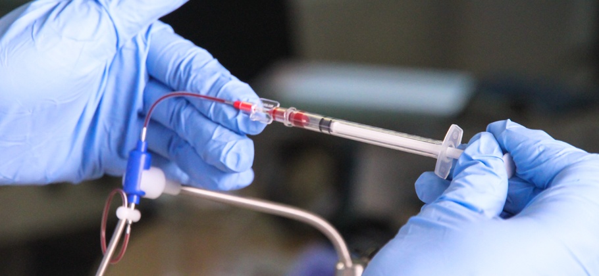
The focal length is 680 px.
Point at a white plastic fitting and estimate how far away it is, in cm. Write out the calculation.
Pixel: (157, 184)
Edges: (141, 179), (180, 191)
Apparent size = √((180 − 141)² + (191 − 179)²) = 41 px
Real size ≈ 1.8 cm
Depth = focal length × real size ÷ apparent size = 680 × 1.8 ÷ 41 = 29.9 cm
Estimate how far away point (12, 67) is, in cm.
28.5
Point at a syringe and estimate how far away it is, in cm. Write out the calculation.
Pixel: (367, 134)
Edges: (235, 104), (511, 165)
Apparent size = √((511 − 235)² + (165 − 104)²) = 283 px
Real size ≈ 10.8 cm
Depth = focal length × real size ÷ apparent size = 680 × 10.8 ÷ 283 = 26.0 cm
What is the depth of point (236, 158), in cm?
29.1
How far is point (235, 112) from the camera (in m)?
0.290
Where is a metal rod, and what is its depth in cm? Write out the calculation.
Pixel: (280, 212)
Edges: (183, 186), (347, 246)
Apparent size = √((347 − 183)² + (246 − 186)²) = 175 px
Real size ≈ 7.8 cm
Depth = focal length × real size ÷ apparent size = 680 × 7.8 ÷ 175 = 30.3 cm
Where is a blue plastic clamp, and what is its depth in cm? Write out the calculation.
Pixel: (135, 171)
Edges: (130, 202), (141, 140)
Apparent size = √((141 − 130)² + (202 − 140)²) = 63 px
Real size ≈ 2.7 cm
Depth = focal length × real size ÷ apparent size = 680 × 2.7 ÷ 63 = 29.1 cm
